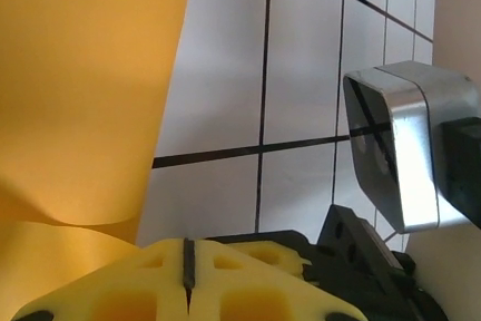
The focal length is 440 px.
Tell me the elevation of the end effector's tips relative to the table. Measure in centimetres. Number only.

5.2

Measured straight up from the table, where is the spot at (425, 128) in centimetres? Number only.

8.6

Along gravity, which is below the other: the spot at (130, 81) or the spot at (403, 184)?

spot at (130, 81)

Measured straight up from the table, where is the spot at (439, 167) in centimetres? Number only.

8.9

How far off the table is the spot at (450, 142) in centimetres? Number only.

9.1

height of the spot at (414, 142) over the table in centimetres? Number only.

8.3

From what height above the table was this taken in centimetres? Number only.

11.0

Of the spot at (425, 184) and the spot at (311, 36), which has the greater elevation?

spot at (425, 184)

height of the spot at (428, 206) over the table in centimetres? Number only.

8.6

